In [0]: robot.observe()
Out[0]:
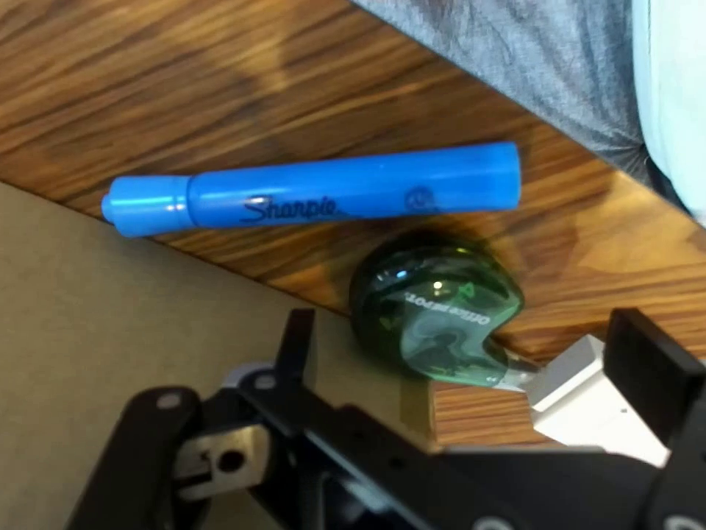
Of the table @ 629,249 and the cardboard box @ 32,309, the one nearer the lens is the cardboard box.
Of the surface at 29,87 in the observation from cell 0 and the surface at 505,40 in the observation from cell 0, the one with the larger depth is the surface at 505,40 in the observation from cell 0.
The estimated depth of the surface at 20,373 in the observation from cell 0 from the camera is 13 centimeters.
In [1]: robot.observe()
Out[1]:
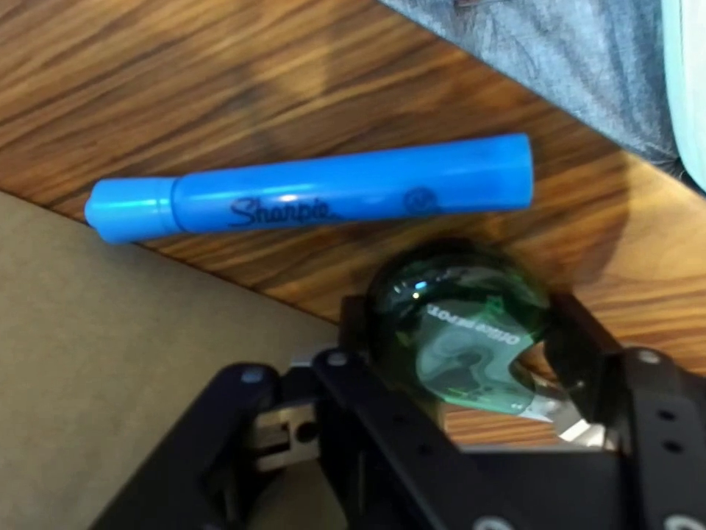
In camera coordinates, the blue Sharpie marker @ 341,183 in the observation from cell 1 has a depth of 14 centimeters.
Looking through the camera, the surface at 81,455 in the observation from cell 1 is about 12 centimeters away.
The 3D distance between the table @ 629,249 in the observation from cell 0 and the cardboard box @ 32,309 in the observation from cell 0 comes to 17 centimeters.
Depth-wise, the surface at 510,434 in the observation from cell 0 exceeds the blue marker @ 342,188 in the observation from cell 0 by 8 centimeters.
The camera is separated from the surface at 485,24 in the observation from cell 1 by 56 centimeters.
